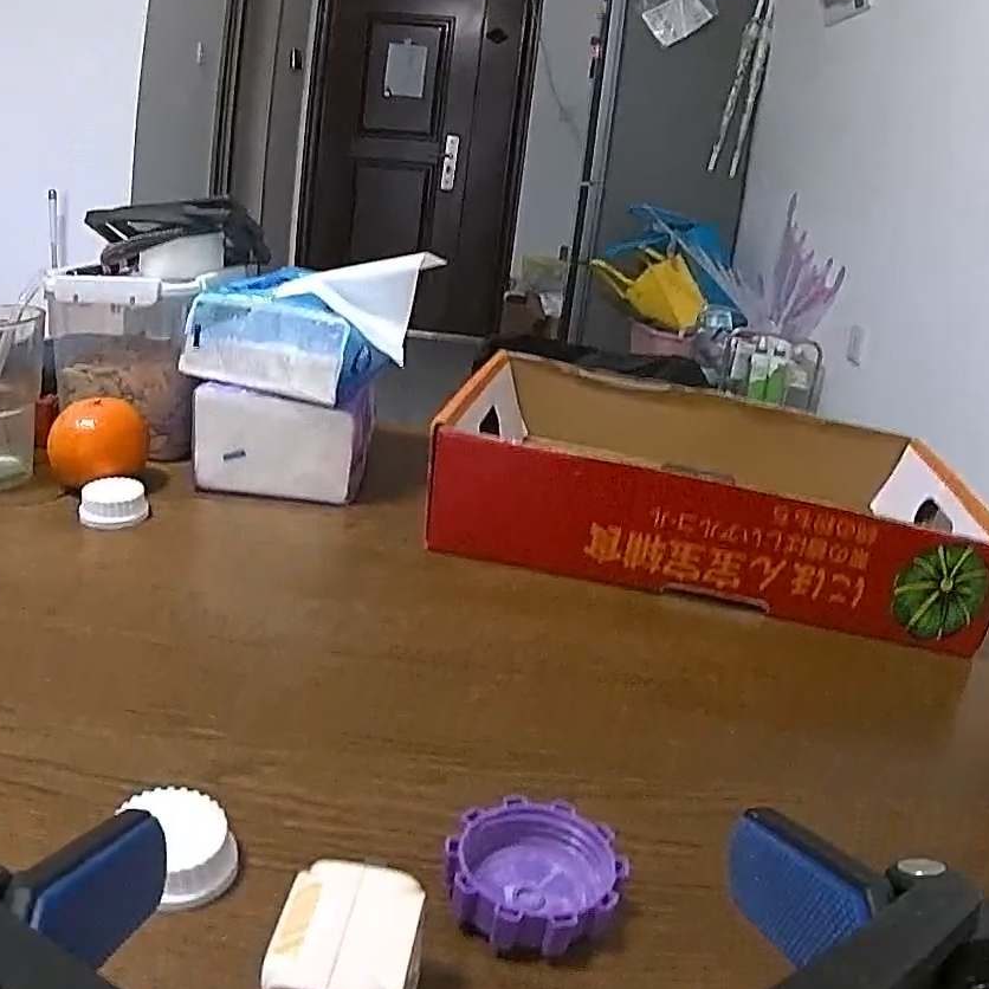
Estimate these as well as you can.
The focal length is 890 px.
1. Do you think the small white charger block at 346,945 or the cardboard box at 562,470 is closer to the camera? Reply in plain English.
Of the small white charger block at 346,945 and the cardboard box at 562,470, nearest the camera position is the small white charger block.
2. Give your best guess for how wide the purple cap at 536,876 is. Reply in plain English.
The real-world width of the purple cap at 536,876 is close to 0.053 m.
